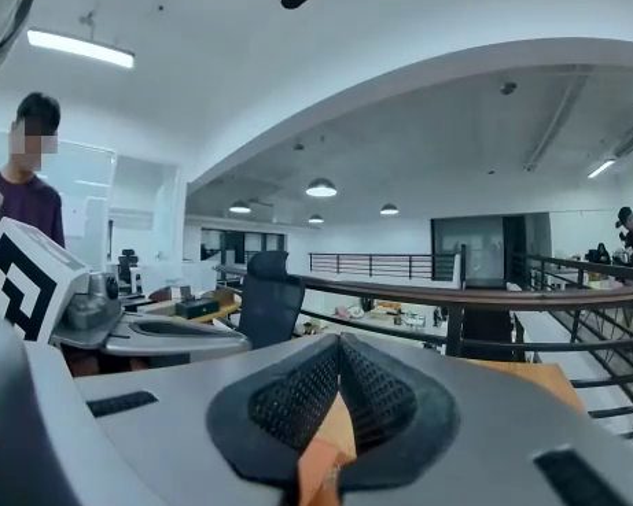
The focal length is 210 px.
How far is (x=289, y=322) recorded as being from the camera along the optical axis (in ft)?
3.781

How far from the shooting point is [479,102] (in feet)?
6.638

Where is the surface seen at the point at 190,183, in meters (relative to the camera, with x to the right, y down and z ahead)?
(-2.087, -1.089, 3.024)

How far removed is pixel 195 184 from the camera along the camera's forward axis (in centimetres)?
311.9

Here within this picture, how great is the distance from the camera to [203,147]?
2823 mm

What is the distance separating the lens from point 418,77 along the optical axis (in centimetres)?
86.9

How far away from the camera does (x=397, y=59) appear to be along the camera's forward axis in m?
0.840

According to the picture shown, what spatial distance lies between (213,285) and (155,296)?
0.505m

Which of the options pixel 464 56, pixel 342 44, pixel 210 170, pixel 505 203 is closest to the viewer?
pixel 464 56

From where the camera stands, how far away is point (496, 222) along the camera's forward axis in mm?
4347

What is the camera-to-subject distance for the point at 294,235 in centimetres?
828.0

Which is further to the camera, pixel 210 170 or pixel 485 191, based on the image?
pixel 485 191

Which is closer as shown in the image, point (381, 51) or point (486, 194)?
point (381, 51)

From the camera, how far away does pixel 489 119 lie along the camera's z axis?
231.0 centimetres

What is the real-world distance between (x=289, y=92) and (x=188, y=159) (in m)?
2.340

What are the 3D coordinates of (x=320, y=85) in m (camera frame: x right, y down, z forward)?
(0.005, -1.232, 1.243)

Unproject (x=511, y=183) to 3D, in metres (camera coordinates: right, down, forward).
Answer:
(4.787, -1.618, 3.627)

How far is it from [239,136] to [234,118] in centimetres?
43.0

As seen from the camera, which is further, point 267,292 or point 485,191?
point 485,191

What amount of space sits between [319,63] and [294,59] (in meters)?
0.414

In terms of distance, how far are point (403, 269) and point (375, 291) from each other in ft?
18.807

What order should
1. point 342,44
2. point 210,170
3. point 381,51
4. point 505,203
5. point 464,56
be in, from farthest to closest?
point 505,203 > point 210,170 > point 342,44 > point 381,51 > point 464,56

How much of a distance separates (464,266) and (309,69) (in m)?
5.814
